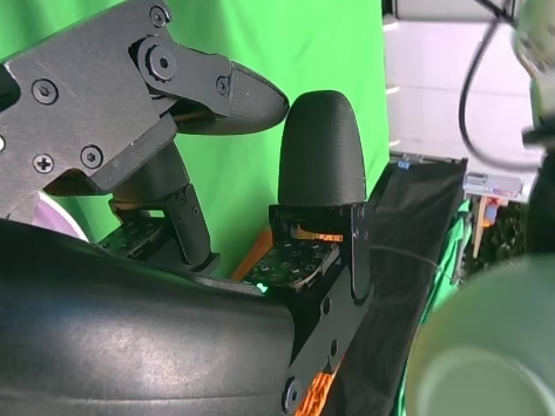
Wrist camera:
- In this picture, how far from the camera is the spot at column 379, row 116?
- Judging by eye, the spot at column 379, row 116 is 759 mm from the camera.
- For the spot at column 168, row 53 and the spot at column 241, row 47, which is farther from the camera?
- For the spot at column 168, row 53 versus the spot at column 241, row 47, the deeper object is the spot at column 241, row 47.
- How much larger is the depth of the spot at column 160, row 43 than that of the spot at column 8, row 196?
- Measured from the camera, the spot at column 160, row 43 sits behind the spot at column 8, row 196 by 26 mm.
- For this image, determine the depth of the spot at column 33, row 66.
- From the viewpoint of this photo, the spot at column 33, row 66 is 87 mm away.
